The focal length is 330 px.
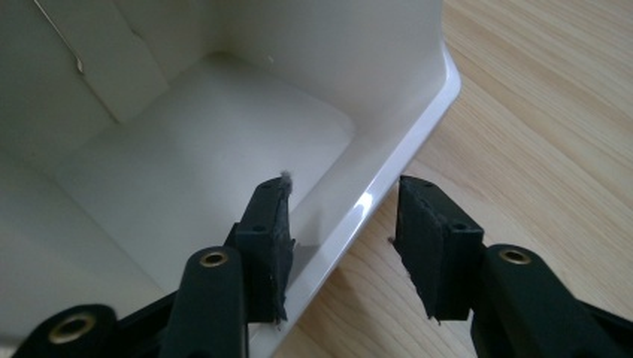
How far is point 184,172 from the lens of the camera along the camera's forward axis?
0.578ft

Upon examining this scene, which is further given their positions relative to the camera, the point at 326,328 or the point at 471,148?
the point at 471,148

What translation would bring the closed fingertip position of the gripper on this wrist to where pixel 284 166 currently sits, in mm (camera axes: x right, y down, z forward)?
(-26, -13, 63)

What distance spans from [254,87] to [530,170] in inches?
6.44

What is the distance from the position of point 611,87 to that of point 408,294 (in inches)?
7.27

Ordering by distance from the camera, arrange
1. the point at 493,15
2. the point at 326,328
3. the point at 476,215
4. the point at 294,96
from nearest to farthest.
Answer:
the point at 326,328, the point at 476,215, the point at 294,96, the point at 493,15

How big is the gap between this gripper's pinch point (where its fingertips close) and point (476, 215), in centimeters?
8.4

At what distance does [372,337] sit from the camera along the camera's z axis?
0.132m

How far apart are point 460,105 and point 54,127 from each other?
0.228 meters

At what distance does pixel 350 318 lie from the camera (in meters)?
0.136

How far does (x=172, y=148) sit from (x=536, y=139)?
20.4 centimetres

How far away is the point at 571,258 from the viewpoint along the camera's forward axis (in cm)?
14.5

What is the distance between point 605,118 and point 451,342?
16.0 cm

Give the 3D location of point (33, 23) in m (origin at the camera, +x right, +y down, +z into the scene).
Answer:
(-0.130, -0.071, 0.148)

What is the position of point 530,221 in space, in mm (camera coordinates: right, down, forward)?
(103, 21, 155)

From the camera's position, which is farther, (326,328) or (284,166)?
(284,166)

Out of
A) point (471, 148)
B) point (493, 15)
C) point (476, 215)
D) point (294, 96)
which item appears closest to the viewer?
point (476, 215)

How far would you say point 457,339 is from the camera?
0.428 feet

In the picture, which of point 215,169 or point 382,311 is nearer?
point 382,311

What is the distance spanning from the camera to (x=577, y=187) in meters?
0.163

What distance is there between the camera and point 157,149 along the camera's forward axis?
0.604ft

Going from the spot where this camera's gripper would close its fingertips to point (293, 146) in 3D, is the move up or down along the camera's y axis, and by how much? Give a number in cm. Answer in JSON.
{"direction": "up", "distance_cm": 2.4}

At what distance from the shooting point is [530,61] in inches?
8.30

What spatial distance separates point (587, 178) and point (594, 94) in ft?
0.212

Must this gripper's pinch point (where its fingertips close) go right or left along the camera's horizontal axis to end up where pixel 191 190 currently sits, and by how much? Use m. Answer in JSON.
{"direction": "left", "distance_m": 0.074}

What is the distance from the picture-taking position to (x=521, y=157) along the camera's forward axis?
0.569ft

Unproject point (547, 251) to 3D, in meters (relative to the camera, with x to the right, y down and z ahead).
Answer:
(0.106, 0.033, 0.147)
